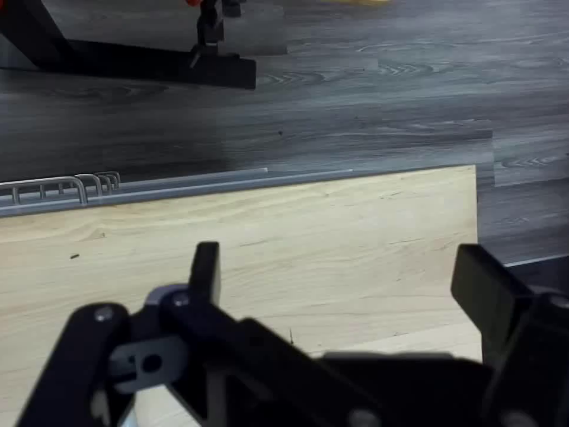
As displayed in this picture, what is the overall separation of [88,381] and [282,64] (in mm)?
1295

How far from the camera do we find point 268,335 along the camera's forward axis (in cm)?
9.3

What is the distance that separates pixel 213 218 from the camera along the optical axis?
1.149ft

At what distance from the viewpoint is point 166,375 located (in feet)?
0.371

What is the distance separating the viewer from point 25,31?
0.727 m

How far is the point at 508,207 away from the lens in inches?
62.78

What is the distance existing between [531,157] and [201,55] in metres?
1.210

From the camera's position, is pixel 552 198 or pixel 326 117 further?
pixel 552 198

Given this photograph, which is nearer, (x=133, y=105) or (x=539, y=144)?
(x=133, y=105)

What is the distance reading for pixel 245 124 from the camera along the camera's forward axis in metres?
1.266

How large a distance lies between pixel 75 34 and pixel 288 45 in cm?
58.5

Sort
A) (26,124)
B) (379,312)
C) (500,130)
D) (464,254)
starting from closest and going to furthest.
1. (464,254)
2. (379,312)
3. (26,124)
4. (500,130)

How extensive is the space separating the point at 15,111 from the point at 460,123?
52.95 inches

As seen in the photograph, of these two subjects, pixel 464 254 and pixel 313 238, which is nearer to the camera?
pixel 464 254

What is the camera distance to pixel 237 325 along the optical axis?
0.095 m

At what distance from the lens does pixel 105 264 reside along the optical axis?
0.328m

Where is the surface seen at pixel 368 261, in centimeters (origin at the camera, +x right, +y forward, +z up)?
(7.5, 39.5, -4.3)

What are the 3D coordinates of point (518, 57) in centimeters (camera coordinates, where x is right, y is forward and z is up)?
(80.0, 155.3, 53.7)

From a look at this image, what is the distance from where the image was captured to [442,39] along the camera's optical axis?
145.1 centimetres

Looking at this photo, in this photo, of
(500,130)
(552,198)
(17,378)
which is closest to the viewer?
(17,378)

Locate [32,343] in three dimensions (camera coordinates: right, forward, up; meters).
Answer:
(-0.191, 0.317, -0.098)

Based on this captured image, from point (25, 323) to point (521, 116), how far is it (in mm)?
1675

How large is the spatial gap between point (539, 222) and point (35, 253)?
173.5 cm
